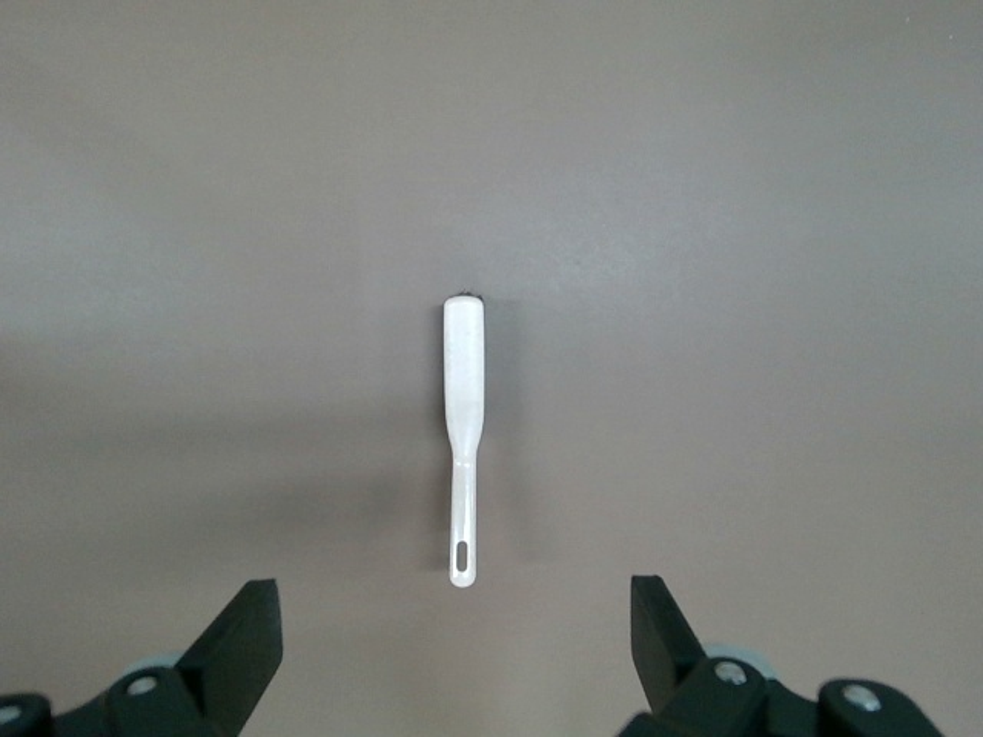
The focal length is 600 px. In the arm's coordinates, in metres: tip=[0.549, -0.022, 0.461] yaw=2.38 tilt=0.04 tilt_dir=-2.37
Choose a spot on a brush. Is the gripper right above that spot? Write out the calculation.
Brush: pixel (463, 399)
Going straight down, the gripper lands at: (480, 400)
Gap right in the image ≈ -0.016 m
Gap up in the image ≈ 0.001 m
Image right, in the arm's axes = (cos(yaw), sin(yaw)) = (cos(2.38), sin(2.38)) = (-0.724, 0.690)
Image up, in the arm's axes = (-sin(yaw), cos(yaw)) = (-0.690, -0.724)
Move = gap right · image right + gap up · image up = -0.016 · (-0.724, 0.690) + 0.001 · (-0.690, -0.724) = (0.011, -0.012) m
New position = tip + move = (0.549, -0.022) + (0.011, -0.012) = (0.560, -0.034) m
Distance to move = √(0.011² + (-0.012)²) = 0.016 m
Lined up (within 0.02 m)? 0.016 < 0.02, so yes
